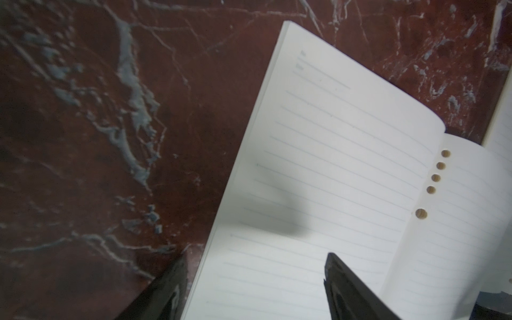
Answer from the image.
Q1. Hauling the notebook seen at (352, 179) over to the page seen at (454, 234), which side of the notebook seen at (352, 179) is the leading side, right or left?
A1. right

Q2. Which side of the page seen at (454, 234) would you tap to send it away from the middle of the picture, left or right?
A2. left

